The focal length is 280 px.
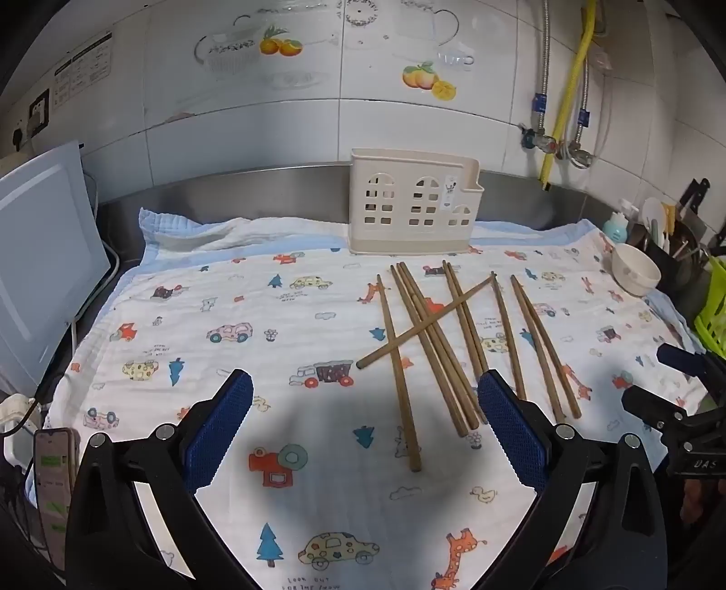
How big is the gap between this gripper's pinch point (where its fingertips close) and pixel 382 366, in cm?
11.8

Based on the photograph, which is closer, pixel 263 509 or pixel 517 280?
pixel 263 509

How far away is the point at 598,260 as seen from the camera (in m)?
0.447

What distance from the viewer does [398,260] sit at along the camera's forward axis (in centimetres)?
39.0

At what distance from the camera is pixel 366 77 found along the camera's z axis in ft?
1.109

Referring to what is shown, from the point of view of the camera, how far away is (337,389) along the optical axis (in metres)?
0.222

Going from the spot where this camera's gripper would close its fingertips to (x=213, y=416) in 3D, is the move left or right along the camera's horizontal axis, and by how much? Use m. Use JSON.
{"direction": "left", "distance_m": 0.049}

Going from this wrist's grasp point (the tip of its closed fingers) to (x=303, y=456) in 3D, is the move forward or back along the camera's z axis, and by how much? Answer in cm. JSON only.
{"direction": "forward", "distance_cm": 4.2}

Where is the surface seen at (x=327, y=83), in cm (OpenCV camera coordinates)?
(-5.8, -31.8, 33.4)

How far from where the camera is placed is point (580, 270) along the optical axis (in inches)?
15.93

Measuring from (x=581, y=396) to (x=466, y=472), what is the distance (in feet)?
0.509

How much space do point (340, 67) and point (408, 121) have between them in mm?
143

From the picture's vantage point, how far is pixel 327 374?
23.4cm

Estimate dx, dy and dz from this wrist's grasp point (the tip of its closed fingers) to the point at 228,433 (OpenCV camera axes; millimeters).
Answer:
(-48, 14, -50)

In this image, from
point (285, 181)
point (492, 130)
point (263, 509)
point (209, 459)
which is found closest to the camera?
point (209, 459)

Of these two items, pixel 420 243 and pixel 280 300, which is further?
pixel 420 243

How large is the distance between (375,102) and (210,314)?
0.385m

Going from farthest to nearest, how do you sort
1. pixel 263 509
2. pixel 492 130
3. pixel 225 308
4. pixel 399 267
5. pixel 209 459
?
pixel 492 130 > pixel 399 267 > pixel 225 308 > pixel 263 509 > pixel 209 459

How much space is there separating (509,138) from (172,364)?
643mm

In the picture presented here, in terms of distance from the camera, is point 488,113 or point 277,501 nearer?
point 277,501

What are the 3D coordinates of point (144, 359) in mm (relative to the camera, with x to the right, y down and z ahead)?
(-231, 69, 218)

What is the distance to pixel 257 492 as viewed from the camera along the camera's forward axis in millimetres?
145

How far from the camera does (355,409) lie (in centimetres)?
20.8

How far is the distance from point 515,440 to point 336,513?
0.445 ft

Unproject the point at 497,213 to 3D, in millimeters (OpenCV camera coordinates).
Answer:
(271, -164, 513)

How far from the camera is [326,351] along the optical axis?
255 millimetres

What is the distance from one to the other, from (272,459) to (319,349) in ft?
0.372
